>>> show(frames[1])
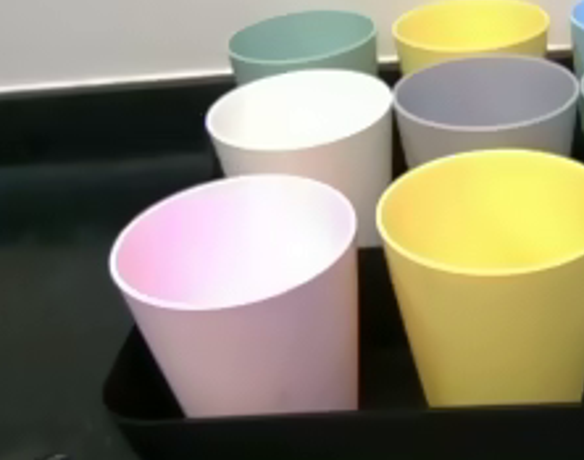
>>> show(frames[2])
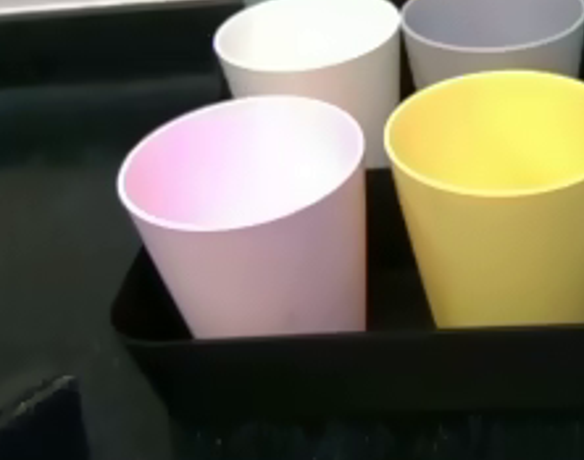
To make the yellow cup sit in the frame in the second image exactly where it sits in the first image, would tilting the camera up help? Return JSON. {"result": "yes"}
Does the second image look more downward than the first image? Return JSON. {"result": "yes"}
